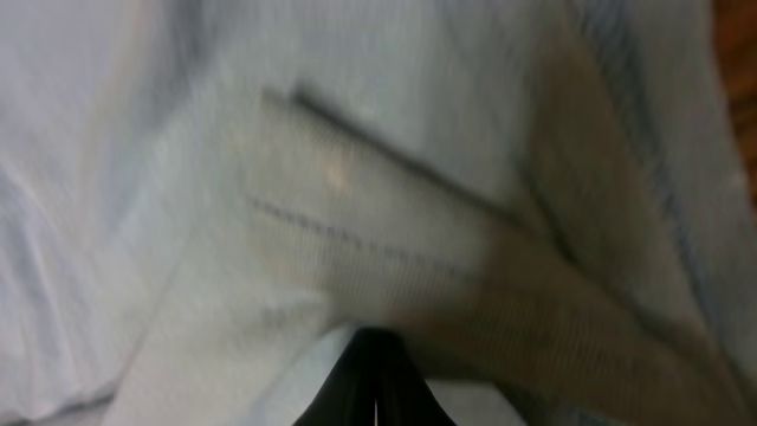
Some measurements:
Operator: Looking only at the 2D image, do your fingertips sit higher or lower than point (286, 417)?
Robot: higher
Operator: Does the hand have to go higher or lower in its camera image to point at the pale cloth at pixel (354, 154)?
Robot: up
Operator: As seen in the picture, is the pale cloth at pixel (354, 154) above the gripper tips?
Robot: yes
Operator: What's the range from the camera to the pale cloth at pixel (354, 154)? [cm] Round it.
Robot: 8cm
